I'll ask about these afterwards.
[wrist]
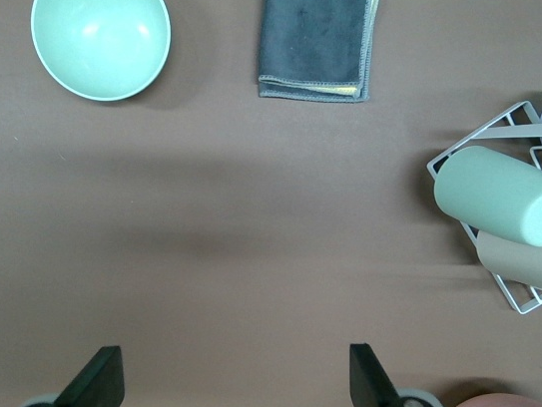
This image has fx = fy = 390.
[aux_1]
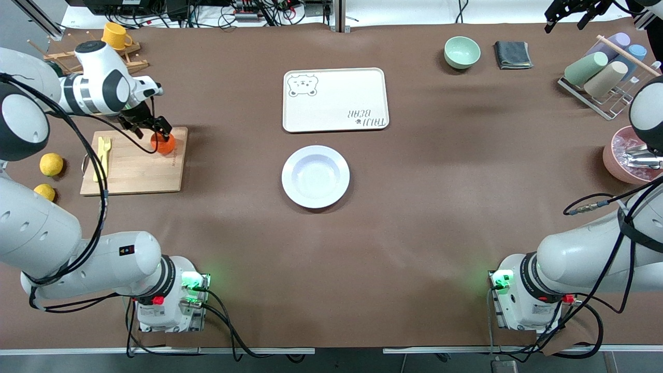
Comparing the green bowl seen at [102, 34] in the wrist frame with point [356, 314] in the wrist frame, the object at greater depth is point [356, 314] in the wrist frame.
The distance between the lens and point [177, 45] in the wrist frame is 432 millimetres.
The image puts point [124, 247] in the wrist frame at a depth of 467 millimetres.
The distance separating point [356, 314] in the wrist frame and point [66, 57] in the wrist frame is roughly 444 millimetres.
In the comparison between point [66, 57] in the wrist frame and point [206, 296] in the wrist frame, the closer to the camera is point [66, 57] in the wrist frame.
